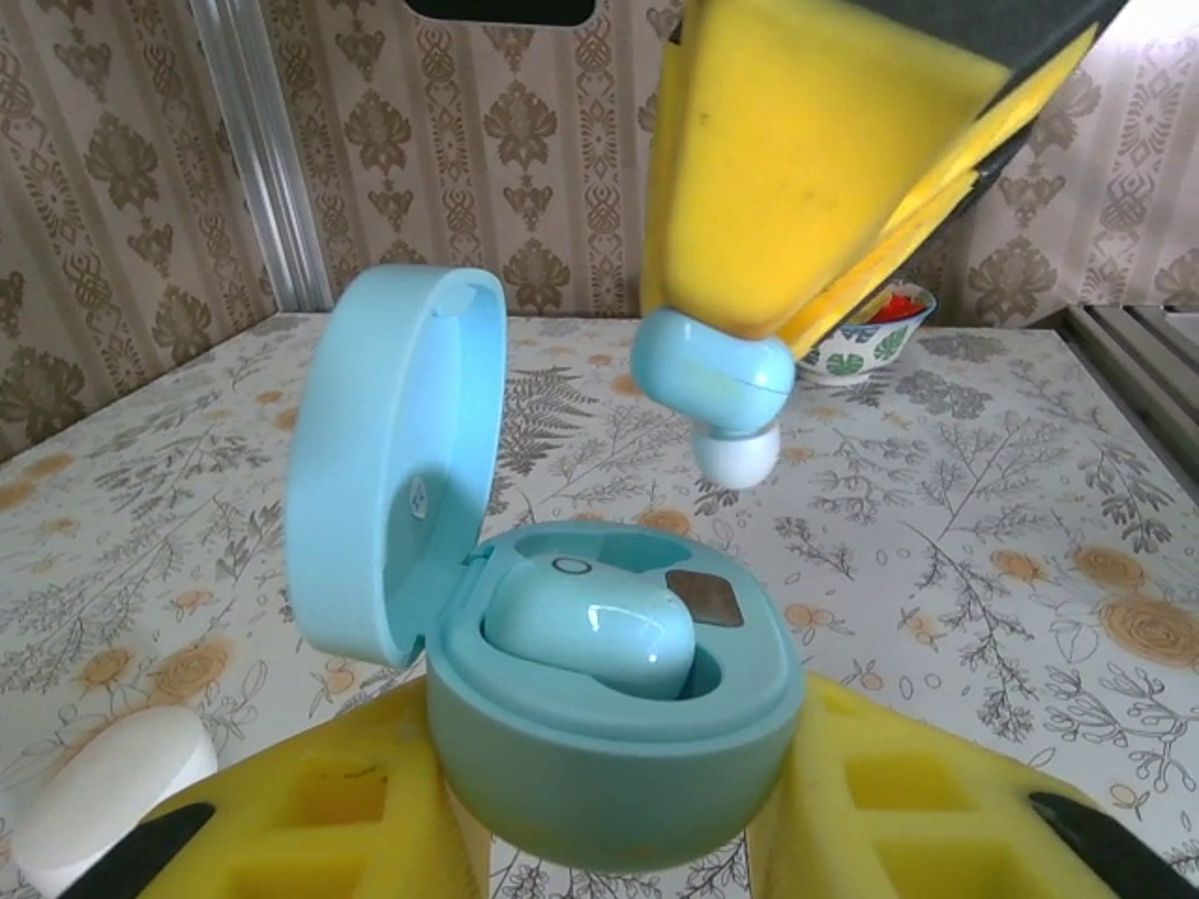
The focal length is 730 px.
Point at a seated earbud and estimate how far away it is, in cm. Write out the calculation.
Position in the image: (585, 617)
Opposite edges: (498, 589), (693, 654)
Apparent span = sqrt((693 - 498)**2 + (654 - 589)**2) = 206 px
True span ~ 2.0 cm
Distance from the camera = focal length * true span / apparent span = 730 * 2.0 / 206 = 7.1 cm
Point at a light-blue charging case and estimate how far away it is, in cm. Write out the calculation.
Position in the image: (602, 778)
Opposite edges: (315, 359), (729, 838)
Apparent span = sqrt((729 - 315)**2 + (838 - 359)**2) = 633 px
True span ~ 5.5 cm
Distance from the camera = focal length * true span / apparent span = 730 * 5.5 / 633 = 6.3 cm
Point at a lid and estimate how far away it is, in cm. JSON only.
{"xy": [351, 572], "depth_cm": 5.8}
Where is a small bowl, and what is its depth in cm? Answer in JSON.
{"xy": [855, 351], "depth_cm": 46.5}
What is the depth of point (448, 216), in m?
0.70
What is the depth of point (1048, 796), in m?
0.06
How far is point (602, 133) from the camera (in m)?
0.63
